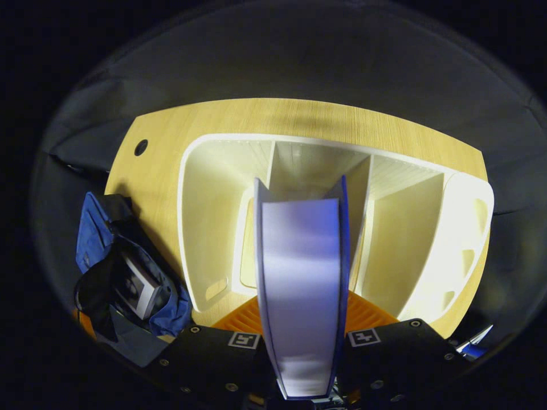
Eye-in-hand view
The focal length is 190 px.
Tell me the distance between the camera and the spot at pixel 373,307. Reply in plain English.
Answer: Depth: 86 mm.
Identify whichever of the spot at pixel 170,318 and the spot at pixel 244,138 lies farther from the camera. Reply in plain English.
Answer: It's the spot at pixel 170,318.
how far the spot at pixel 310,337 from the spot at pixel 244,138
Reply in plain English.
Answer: It's about 163 mm.
